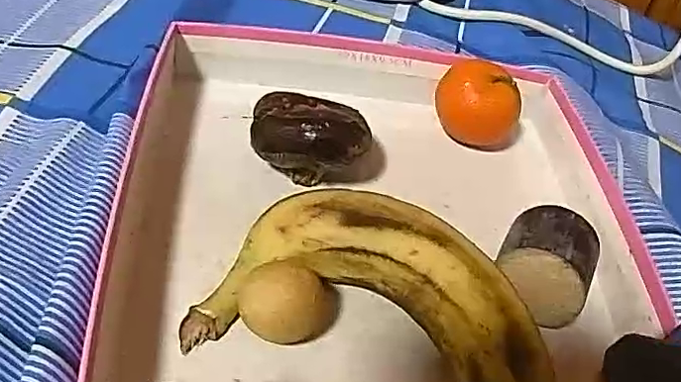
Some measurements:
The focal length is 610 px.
1. Would a rightward swipe starting at the dark wrinkled fruit at (310, 135), as seen by the camera, head toward the banana?
A. no
B. yes
B
2. If a wiper moved leftward across the whole photo, which would it pass later, the banana or the dark wrinkled fruit at (310, 135)?
A. the dark wrinkled fruit
B. the banana
A
3. Which edge of the photo, right or left, is the pink-rimmed white tray at (145, 162) farther from?
A. left
B. right
B
